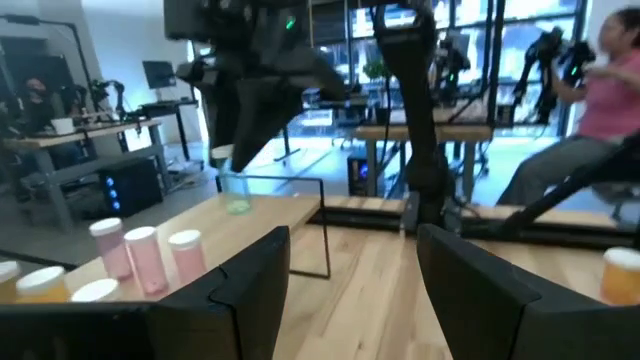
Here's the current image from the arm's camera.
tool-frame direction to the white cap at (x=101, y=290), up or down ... Down
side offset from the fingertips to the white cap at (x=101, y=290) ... Left by 16.1 cm
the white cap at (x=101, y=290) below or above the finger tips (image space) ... Below
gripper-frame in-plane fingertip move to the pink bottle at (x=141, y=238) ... Left by 17.7 cm, down by 9.3 cm
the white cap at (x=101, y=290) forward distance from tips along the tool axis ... 8.3 cm
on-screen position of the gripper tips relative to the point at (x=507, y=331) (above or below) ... Above
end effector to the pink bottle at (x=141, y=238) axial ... 16.2 cm
